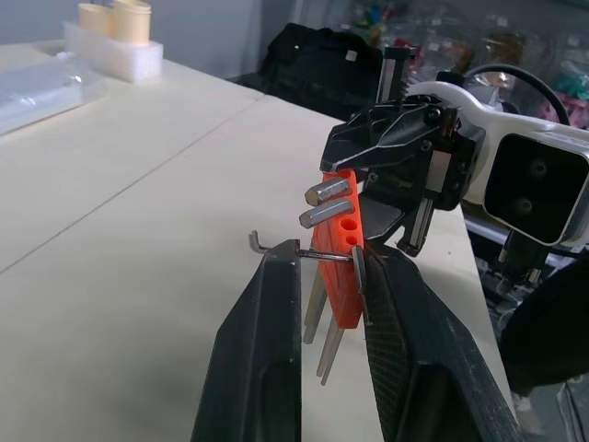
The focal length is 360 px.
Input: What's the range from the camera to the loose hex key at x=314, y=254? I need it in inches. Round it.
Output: 3
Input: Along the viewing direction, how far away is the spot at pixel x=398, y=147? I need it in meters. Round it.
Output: 0.12
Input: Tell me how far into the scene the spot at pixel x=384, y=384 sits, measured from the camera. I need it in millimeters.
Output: 69
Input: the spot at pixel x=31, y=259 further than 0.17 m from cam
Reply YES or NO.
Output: YES
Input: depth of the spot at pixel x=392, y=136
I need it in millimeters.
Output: 117
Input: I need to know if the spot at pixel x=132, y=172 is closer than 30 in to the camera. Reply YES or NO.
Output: YES
